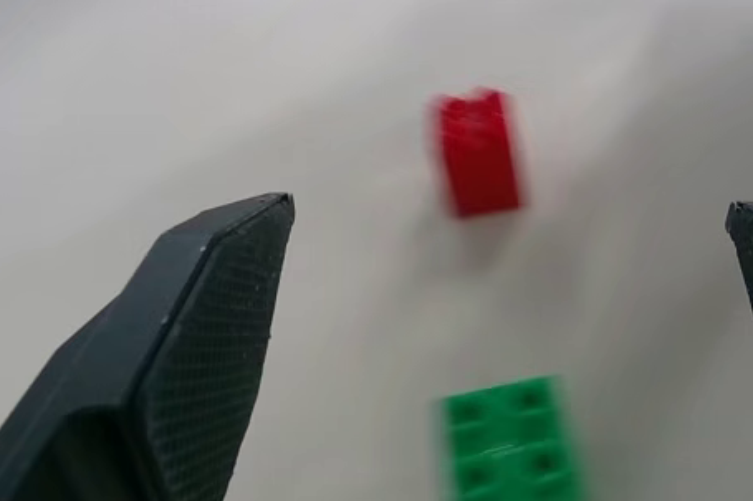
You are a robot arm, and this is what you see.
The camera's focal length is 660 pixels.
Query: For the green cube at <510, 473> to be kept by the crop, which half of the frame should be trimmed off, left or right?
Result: left
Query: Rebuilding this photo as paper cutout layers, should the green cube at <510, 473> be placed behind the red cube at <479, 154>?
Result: no
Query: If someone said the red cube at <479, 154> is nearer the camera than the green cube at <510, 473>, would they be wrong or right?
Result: wrong
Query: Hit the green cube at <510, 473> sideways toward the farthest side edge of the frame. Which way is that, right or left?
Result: left
